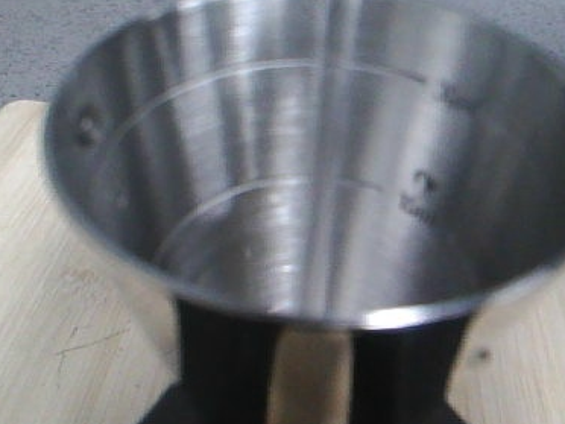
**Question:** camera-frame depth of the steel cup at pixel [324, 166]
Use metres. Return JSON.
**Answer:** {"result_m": 0.086}

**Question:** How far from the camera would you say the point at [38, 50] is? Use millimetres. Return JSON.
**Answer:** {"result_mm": 387}

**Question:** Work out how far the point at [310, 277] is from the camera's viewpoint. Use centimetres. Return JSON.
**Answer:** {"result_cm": 8.6}

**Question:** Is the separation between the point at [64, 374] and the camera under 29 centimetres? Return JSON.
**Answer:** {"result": true}

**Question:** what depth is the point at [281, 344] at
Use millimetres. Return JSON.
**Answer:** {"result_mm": 49}

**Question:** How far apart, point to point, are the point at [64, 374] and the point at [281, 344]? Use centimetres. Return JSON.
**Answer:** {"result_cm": 16.6}

